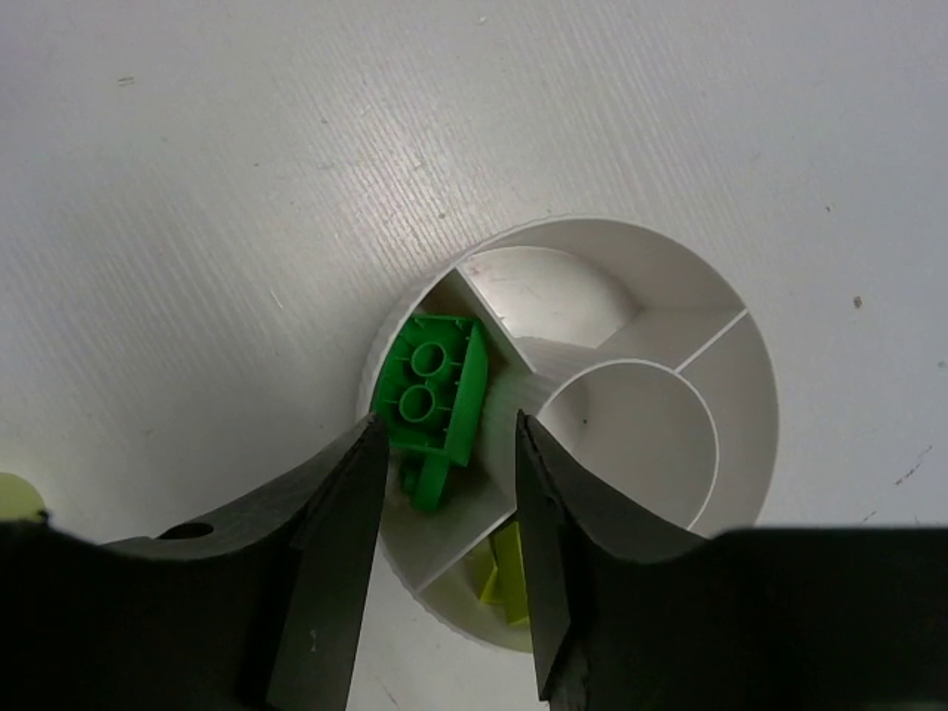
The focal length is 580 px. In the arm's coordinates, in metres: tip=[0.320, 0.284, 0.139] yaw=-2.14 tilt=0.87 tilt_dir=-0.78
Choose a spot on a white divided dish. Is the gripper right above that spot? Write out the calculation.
White divided dish: at (624, 341)
Where the gripper would land: (423, 408)
Gap right in the picture: about 0.089 m
Gap up in the picture: about 0.022 m
Picture right, in the arm's axes = (cos(yaw), sin(yaw)) = (cos(-2.14), sin(-2.14)) = (-0.539, -0.842)
Picture up, in the arm's axes = (-sin(yaw), cos(yaw)) = (0.842, -0.539)
Move = gap right * picture right + gap up * picture up = 0.089 * (-0.539, -0.842) + 0.022 * (0.842, -0.539) = (-0.029, -0.087) m
New position = tip + move = (0.320, 0.284) + (-0.029, -0.087) = (0.291, 0.197) m
Distance to move = sqrt((-0.029)^2 + (-0.087)^2) = 0.092 m
Lined up (within 0.02 m)? 0.092 >= 0.02, so no
